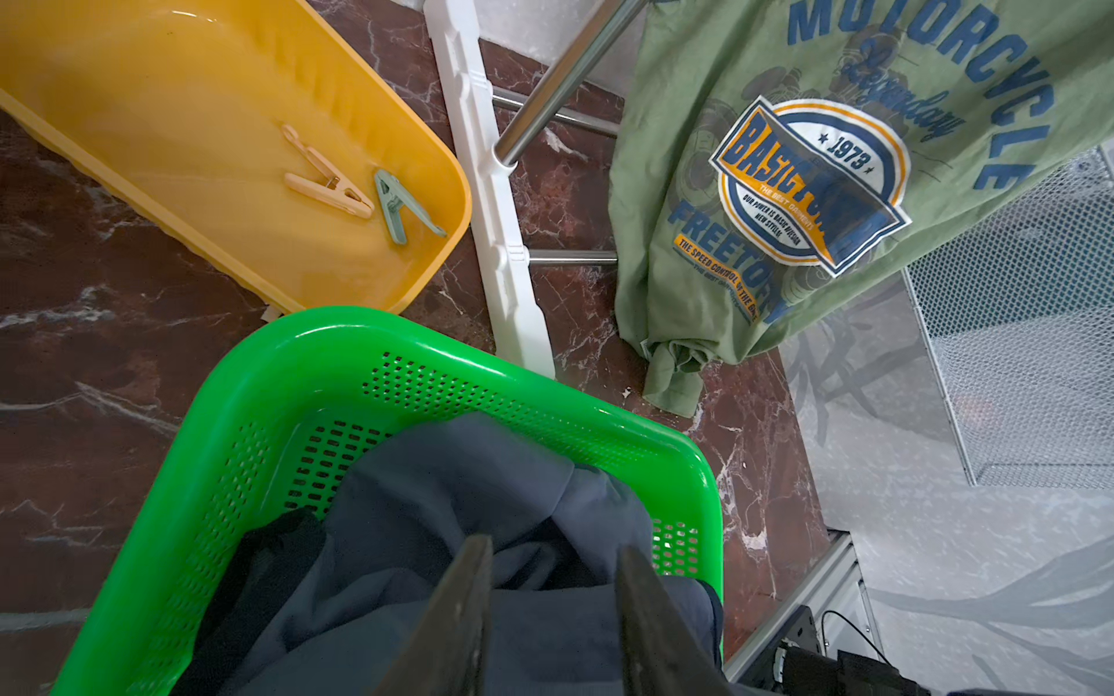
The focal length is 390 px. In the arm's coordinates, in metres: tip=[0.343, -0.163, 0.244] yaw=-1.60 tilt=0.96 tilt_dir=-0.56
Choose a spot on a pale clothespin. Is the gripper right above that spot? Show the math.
Pale clothespin: at (338, 192)
Where the gripper would land: (369, 515)
Error right in the image ≈ -0.051 m
Error up in the image ≈ 0.214 m
Image right, in the arm's axes = (cos(yaw), sin(yaw)) = (cos(-1.60), sin(-1.60)) = (-0.029, -1.000)
Image up, in the arm's axes = (-sin(yaw), cos(yaw)) = (1.000, -0.029)
Move = error right × image right + error up × image up = -0.051 × (-0.029, -1.000) + 0.214 × (1.000, -0.029) = (0.215, 0.045) m
Goal = tip + move = (0.343, -0.163) + (0.215, 0.045) = (0.558, -0.118) m
Distance to move = √(0.215² + 0.045²) = 0.220 m
Lined up (within 0.02 m)? 0.220 ≥ 0.02, so no
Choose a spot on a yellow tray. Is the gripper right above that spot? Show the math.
Yellow tray: at (160, 90)
Where the gripper would land: (369, 515)
Error right in the image ≈ -0.158 m
Error up in the image ≈ 0.246 m
Image right, in the arm's axes = (cos(yaw), sin(yaw)) = (cos(-1.60), sin(-1.60)) = (-0.029, -1.000)
Image up, in the arm's axes = (-sin(yaw), cos(yaw)) = (1.000, -0.029)
Move = error right × image right + error up × image up = -0.158 × (-0.029, -1.000) + 0.246 × (1.000, -0.029) = (0.251, 0.151) m
Goal = tip + move = (0.343, -0.163) + (0.251, 0.151) = (0.594, -0.012) m
Distance to move = √(0.251² + 0.151²) = 0.293 m
Lined up (within 0.02 m)? 0.293 ≥ 0.02, so no
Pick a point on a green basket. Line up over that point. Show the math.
Green basket: at (338, 375)
Where the gripper would land: (369, 515)
Error right in the image ≈ -0.035 m
Error up in the image ≈ 0.078 m
Image right, in the arm's axes = (cos(yaw), sin(yaw)) = (cos(-1.60), sin(-1.60)) = (-0.029, -1.000)
Image up, in the arm's axes = (-sin(yaw), cos(yaw)) = (1.000, -0.029)
Move = error right × image right + error up × image up = -0.035 × (-0.029, -1.000) + 0.078 × (1.000, -0.029) = (0.079, 0.033) m
Goal = tip + move = (0.343, -0.163) + (0.079, 0.033) = (0.422, -0.130) m
Distance to move = √(0.079² + 0.033²) = 0.086 m
Lined up already (within 0.02 m)? 0.086 ≥ 0.02, so no
